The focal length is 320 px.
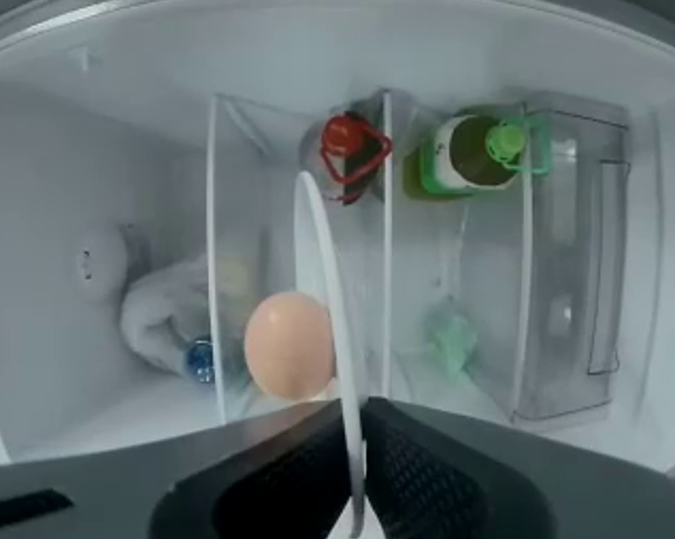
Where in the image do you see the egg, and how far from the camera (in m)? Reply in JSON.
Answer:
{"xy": [290, 344], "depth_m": 0.131}

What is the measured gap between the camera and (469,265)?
51.7 cm

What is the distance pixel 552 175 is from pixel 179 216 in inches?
23.93

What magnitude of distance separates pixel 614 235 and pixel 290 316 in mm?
399

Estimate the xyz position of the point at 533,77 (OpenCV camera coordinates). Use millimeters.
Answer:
(194, -191, 256)

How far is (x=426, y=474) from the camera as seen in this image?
0.244 feet

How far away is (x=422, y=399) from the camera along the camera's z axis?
44.0 cm

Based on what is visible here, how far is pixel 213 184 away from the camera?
335 millimetres

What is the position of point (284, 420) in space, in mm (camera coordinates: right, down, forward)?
(-17, 47, 95)

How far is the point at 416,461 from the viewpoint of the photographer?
0.257ft

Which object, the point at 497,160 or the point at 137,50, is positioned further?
the point at 497,160

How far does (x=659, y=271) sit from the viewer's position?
26.5cm

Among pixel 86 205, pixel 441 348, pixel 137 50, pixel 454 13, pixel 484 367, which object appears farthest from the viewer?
pixel 441 348

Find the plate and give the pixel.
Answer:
(343, 335)

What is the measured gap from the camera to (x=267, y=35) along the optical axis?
221 millimetres

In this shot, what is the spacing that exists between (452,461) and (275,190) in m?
0.582

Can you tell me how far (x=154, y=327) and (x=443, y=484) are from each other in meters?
0.468

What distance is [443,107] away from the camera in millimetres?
348

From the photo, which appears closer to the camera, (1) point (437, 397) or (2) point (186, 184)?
(1) point (437, 397)
